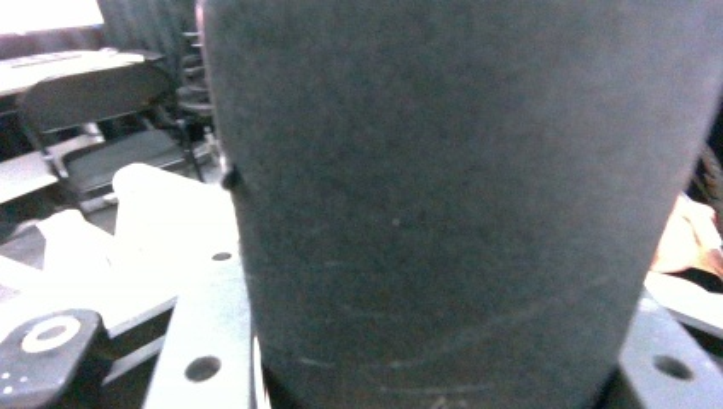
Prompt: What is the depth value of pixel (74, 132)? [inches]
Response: around 65.8 in

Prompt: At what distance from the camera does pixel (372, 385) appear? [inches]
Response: around 2.2 in

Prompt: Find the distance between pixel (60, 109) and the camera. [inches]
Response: around 44.4 in

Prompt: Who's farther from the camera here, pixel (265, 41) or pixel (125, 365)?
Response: pixel (125, 365)

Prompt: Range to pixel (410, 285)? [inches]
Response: around 1.9 in

